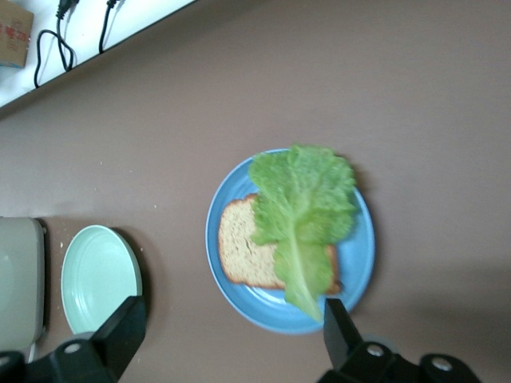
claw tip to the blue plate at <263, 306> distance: 19 centimeters
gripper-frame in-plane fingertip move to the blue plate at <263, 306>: right by 2 centimeters, down by 9 centimeters
